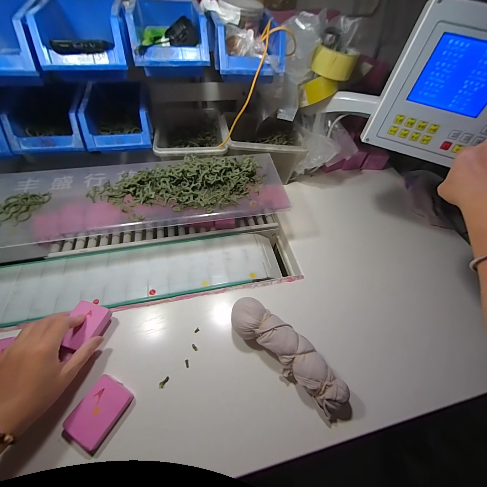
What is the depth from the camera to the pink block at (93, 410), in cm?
31.4
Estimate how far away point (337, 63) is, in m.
0.472
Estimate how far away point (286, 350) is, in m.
0.327
